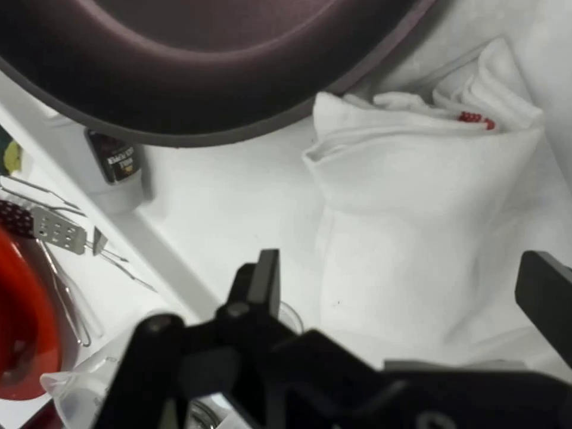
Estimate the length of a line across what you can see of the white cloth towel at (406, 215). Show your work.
Real size ≈ 13.1 cm
Opposite edges: (315, 244), (558, 169)
Apparent size = √((558 − 315)² + (244 − 169)²) = 254 px
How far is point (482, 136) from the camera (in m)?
0.181
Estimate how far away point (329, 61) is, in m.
0.212
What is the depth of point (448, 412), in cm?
7.8
